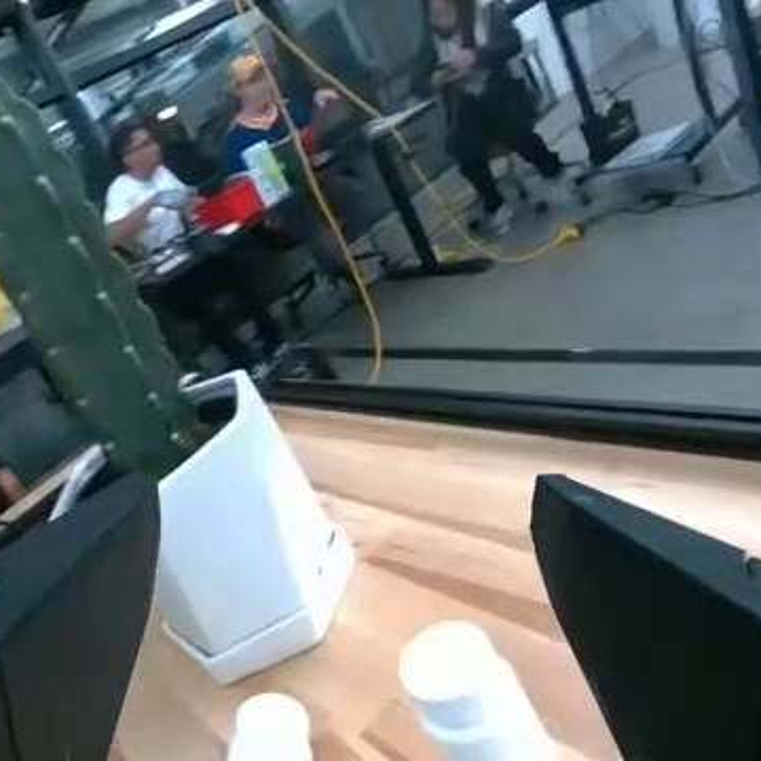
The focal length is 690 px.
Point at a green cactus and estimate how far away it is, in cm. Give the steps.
Location: (13, 187)
Opposite edges: (3, 287), (104, 229)
Apparent span = sqrt((104 - 3)^2 + (287 - 229)^2) = 116 px
Actual span: about 6.0 cm
Distance = focal length * actual span / apparent span = 690 * 6.0 / 116 = 35.7 cm
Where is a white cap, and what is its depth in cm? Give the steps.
Location: (271, 732)
Opposite edges: (235, 727), (309, 727)
Apparent span = 309 - 235 = 74 px
Actual span: about 3.7 cm
Distance = focal length * actual span / apparent span = 690 * 3.7 / 74 = 34.5 cm
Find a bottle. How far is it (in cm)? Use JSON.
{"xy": [459, 683], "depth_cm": 24.4}
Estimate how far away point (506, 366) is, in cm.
231.5
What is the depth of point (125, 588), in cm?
8.8
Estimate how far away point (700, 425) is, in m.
0.373
